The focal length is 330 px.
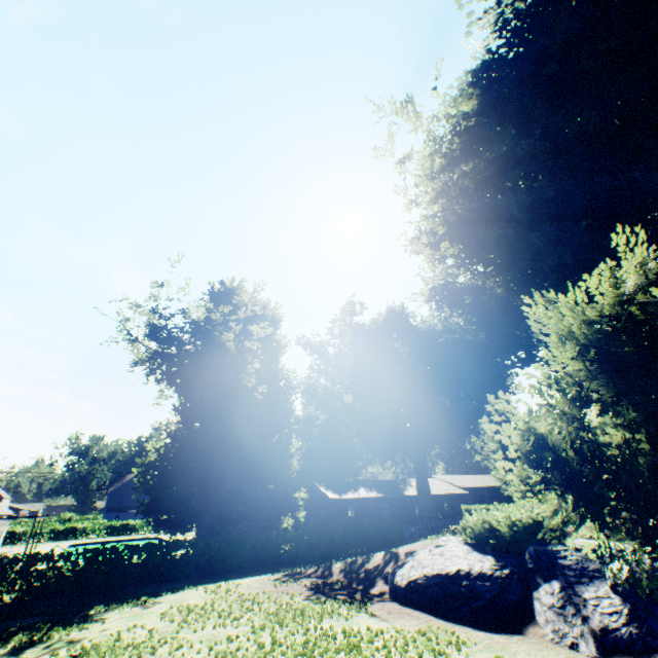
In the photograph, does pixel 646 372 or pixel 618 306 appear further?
pixel 618 306

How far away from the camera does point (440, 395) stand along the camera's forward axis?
36750 mm

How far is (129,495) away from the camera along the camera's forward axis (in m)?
79.1

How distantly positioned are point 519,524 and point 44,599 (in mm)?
19872

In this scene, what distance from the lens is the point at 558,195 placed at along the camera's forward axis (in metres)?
20.3

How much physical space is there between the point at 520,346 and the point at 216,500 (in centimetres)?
2498

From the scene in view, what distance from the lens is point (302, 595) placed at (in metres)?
9.95

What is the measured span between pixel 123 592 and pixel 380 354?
31.3 metres

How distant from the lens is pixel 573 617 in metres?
6.20

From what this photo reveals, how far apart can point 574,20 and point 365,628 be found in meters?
25.3

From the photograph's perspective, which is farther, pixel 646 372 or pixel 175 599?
pixel 175 599

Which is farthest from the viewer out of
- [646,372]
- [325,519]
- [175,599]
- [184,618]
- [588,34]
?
[325,519]

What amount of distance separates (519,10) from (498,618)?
890 inches

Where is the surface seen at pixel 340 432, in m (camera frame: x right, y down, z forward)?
(1.51, 13.18, 41.97)

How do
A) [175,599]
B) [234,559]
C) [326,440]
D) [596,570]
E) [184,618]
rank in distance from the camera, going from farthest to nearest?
1. [326,440]
2. [234,559]
3. [175,599]
4. [184,618]
5. [596,570]

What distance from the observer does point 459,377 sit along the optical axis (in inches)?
1372

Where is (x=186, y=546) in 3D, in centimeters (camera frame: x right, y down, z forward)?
(-771, 1177, 1781)

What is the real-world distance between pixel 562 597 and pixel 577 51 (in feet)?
65.3

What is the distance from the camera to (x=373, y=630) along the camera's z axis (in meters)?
7.11

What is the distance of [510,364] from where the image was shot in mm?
25172

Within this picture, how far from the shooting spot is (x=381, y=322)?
131 feet

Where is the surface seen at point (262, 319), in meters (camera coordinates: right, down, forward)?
(-6.92, -1.02, 34.34)

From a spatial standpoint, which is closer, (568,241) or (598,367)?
(598,367)
